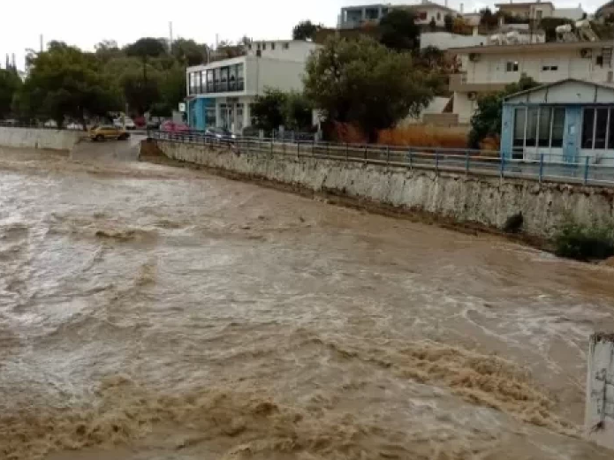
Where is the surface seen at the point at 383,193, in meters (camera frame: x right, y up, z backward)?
(2.92, 1.37, -26.93)

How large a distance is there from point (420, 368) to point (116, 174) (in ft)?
110

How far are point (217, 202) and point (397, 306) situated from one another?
17.0 m

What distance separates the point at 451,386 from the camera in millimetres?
9692

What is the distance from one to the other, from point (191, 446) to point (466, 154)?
18.4 meters

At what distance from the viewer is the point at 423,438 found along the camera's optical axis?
321 inches

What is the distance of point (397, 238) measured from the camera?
21.7m

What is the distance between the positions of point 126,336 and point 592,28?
52077 millimetres

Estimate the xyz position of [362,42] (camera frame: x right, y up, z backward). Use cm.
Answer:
(305, 1024, -3883)

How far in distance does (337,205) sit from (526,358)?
59.3 ft

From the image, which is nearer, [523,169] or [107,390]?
[107,390]

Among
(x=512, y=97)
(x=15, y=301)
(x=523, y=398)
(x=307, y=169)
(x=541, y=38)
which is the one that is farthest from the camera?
(x=541, y=38)

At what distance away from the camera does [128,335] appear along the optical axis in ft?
39.9

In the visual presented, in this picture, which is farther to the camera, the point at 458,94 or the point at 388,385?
the point at 458,94

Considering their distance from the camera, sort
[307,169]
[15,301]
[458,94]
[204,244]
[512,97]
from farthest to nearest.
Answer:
[458,94] → [307,169] → [512,97] → [204,244] → [15,301]

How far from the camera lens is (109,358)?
36.0 feet

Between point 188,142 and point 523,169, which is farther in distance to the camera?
point 188,142

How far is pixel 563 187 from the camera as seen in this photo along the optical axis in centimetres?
1987

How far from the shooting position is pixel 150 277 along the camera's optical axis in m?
16.4

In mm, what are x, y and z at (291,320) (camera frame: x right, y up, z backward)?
(-285, -1650, -12966)

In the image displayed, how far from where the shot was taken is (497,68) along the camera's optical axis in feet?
139

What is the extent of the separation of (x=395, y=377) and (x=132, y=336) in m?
4.61

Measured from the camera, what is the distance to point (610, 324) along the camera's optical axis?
1283 cm
